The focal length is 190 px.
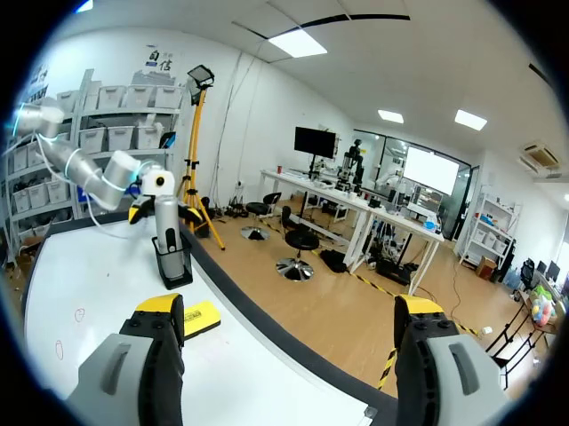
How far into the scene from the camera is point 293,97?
10.302ft

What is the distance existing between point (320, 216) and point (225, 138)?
2169 millimetres

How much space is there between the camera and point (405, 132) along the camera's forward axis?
4.298 m

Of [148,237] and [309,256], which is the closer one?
[148,237]

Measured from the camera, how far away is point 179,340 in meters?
0.065

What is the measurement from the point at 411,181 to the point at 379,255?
43.52 inches

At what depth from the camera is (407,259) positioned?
2485 mm

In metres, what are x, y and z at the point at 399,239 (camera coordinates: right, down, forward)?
(1.872, 0.373, 2.775)

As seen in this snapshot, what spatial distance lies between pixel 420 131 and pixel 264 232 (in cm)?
475.2

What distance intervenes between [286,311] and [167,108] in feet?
6.947

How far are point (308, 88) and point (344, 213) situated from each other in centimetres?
279.5

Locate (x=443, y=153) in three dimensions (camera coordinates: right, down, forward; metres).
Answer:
(4.314, -1.775, 3.707)

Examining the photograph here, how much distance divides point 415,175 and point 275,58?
9.158 ft

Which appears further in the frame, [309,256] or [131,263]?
[309,256]

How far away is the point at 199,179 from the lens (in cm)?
242.8

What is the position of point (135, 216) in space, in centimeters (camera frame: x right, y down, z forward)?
(-30.5, 0.0, 28.0)

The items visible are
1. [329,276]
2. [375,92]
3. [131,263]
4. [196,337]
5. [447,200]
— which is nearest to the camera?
[196,337]

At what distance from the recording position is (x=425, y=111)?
2.559 m

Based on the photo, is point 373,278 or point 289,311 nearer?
point 289,311

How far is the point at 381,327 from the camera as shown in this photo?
1.191 m

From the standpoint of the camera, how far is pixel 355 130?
522.8cm

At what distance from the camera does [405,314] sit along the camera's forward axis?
0.068 metres

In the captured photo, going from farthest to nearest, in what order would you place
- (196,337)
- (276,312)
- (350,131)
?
(350,131) → (276,312) → (196,337)
